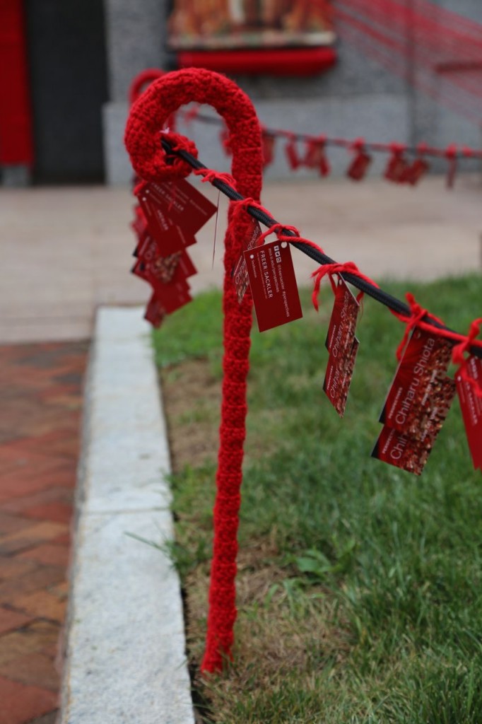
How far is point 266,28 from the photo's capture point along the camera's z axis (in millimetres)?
11164

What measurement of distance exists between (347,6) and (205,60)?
1838 mm

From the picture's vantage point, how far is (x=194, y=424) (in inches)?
133

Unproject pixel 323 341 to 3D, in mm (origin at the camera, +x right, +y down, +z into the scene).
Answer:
(363, -92, 4199)

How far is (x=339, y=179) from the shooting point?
38.8 feet

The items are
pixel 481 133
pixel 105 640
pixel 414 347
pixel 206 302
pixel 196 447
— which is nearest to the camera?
pixel 414 347

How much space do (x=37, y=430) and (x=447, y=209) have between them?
20.7 feet

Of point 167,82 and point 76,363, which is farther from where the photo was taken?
point 76,363

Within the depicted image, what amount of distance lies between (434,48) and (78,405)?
352 inches

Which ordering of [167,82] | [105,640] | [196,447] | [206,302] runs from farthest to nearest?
[206,302], [196,447], [105,640], [167,82]

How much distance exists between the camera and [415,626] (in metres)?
2.02

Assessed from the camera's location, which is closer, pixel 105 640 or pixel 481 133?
pixel 105 640

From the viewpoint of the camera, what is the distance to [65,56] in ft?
42.8

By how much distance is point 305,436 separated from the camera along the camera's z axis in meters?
3.10

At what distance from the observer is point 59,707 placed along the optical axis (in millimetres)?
2057

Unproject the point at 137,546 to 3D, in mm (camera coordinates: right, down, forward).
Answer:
(-269, 480, 2475)

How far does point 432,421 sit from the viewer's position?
1340 mm

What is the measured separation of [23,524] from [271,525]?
2.85 ft

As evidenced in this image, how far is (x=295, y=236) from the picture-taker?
1.45m

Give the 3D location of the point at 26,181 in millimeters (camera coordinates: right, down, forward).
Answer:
(-2715, -2286, 12055)

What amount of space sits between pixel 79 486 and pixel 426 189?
8.38 metres

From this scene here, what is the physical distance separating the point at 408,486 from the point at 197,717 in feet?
3.51

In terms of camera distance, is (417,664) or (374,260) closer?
(417,664)
